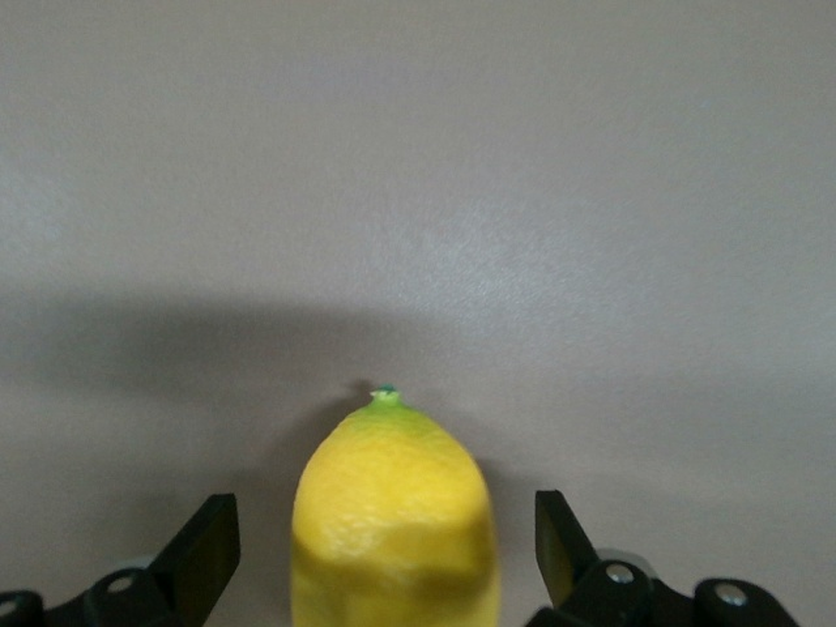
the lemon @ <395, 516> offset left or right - Right: 0.4 cm
